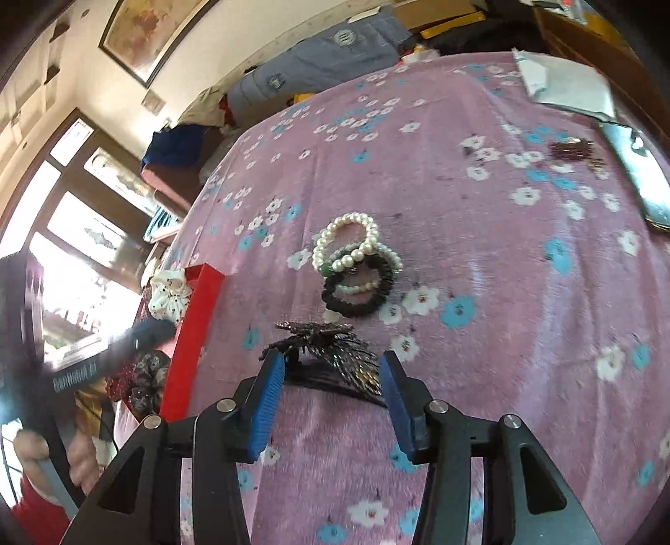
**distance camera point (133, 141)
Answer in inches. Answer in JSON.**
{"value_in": 89.9}

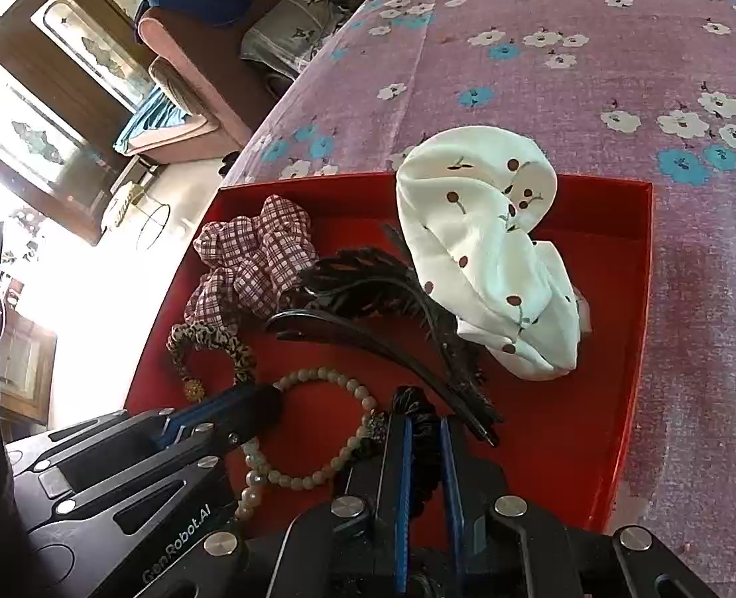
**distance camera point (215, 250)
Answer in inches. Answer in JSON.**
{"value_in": 8.3}

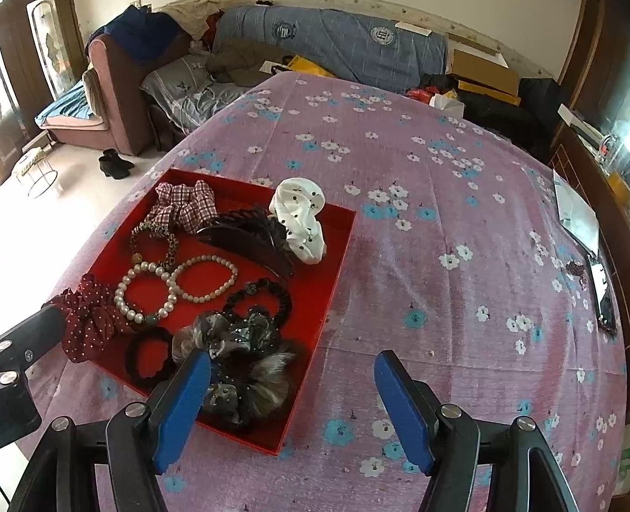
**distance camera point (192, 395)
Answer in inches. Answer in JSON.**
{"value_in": 3.3}

